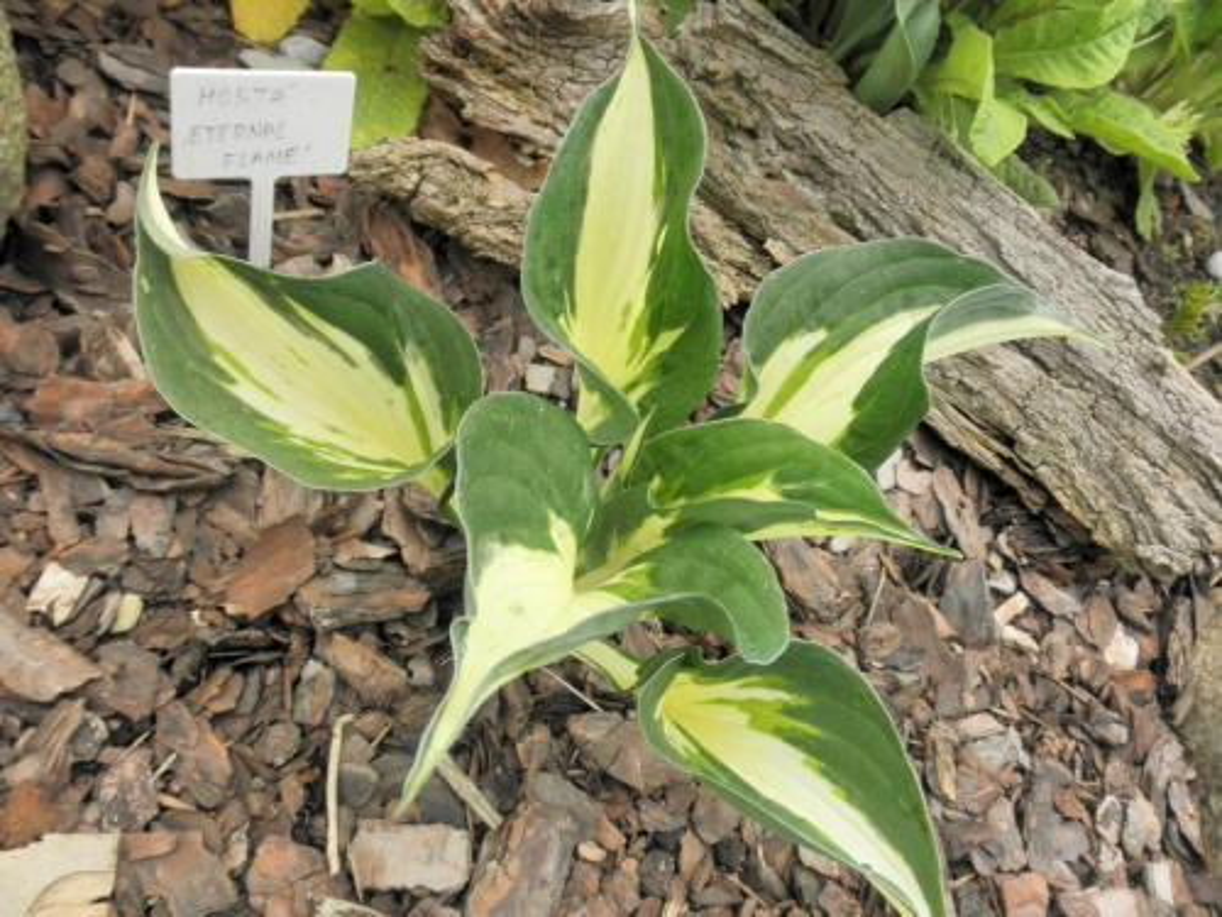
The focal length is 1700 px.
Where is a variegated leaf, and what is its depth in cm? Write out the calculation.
Pixel: (543, 561)
Edges: (470, 551), (783, 600)
Apparent size = √((783 - 470)² + (600 - 551)²) = 317 px
Real size ≈ 9.4 cm
Distance from the camera = focal length · real size / apparent size = 1700 · 9.4 / 317 = 50.4 cm
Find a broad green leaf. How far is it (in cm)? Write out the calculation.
Pixel: (626, 255)
Edges: (626, 436), (631, 40)
Apparent size = √((631 - 626)² + (436 - 40)²) = 396 px
Real size ≈ 13.5 cm
Distance from the camera = focal length · real size / apparent size = 1700 · 13.5 / 396 = 58.0 cm
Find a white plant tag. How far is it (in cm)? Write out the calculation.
Pixel: (260, 133)
Edges: (172, 133), (350, 133)
Apparent size = 350 - 172 = 178 px
Real size ≈ 6.3 cm
Distance from the camera = focal length · real size / apparent size = 1700 · 6.3 / 178 = 60.2 cm
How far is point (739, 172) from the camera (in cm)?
75.5
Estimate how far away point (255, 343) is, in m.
0.564
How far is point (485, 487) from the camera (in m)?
0.498
